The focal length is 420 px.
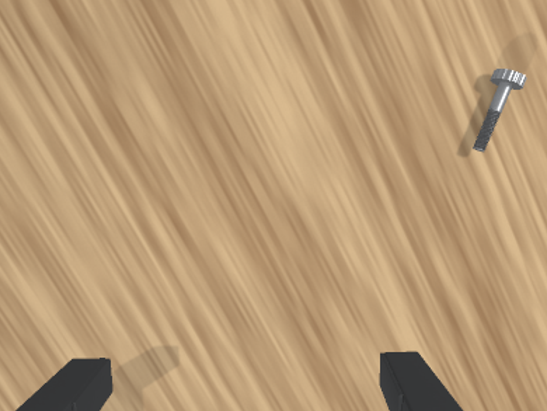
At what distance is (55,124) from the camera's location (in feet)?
0.656

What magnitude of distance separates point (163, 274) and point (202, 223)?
0.033 m

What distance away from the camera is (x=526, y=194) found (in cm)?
20.2

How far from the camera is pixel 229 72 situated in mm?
195

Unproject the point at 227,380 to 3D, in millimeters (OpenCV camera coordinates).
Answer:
(-23, 92, 220)

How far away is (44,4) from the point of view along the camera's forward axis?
0.629 ft

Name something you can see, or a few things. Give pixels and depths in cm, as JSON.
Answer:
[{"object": "bolt", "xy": [497, 103], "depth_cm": 18.6}]

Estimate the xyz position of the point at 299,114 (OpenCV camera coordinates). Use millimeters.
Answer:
(13, -43, 197)

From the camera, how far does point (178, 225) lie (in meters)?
0.207

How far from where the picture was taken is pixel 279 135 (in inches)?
7.84

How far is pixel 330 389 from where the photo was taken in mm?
220

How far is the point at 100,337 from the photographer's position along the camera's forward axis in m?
0.216
